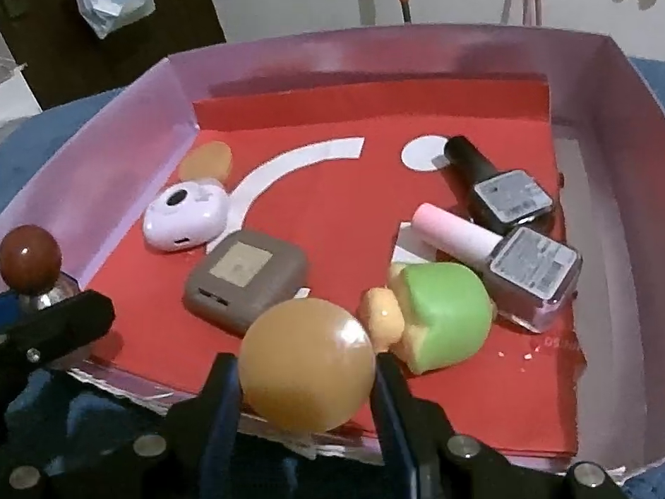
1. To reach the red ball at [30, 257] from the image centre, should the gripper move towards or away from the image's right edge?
away from
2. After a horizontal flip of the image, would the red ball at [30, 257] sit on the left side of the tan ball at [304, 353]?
no
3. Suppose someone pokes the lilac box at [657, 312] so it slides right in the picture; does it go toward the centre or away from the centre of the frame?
away from the centre
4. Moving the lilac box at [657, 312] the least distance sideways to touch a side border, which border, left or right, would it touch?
right
